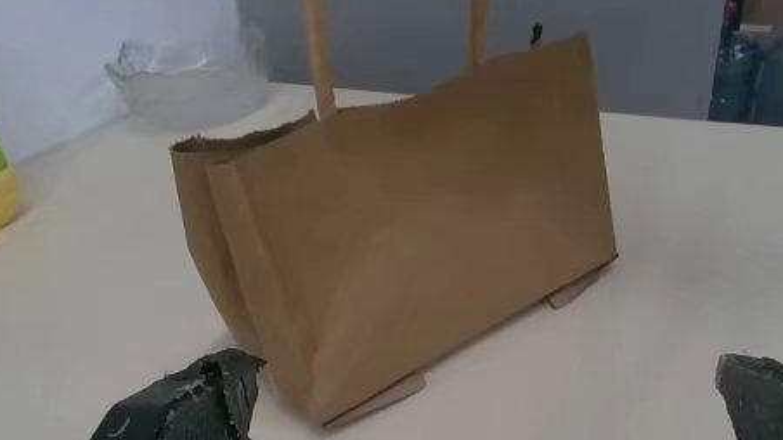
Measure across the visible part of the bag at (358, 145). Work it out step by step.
Real size ≈ 15.9 cm
Edge pixels: (188, 248), (507, 56)
Size in pixels = sqrt((507 - 188)^2 + (248 - 56)^2) = 372 px
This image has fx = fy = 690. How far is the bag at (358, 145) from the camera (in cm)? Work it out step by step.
Depth = focal length * real size / size in pixels = 690 * 15.9 / 372 = 29.5 cm
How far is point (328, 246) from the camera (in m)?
0.286
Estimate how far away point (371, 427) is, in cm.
32.3
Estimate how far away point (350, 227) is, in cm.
28.9
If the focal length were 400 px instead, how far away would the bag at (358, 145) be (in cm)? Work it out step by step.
Depth = focal length * real size / size in pixels = 400 * 15.9 / 372 = 17.1 cm
